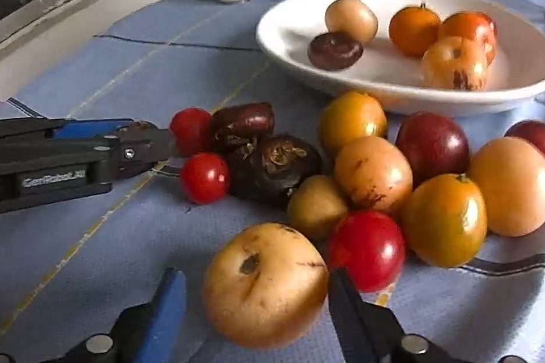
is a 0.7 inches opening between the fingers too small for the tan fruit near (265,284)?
yes
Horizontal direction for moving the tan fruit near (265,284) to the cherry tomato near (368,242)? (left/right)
right
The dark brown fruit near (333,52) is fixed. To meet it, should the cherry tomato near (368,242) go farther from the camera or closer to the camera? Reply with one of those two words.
farther
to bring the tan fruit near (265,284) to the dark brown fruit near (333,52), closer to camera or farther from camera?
farther
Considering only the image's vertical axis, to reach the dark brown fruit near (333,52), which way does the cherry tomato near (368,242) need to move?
up
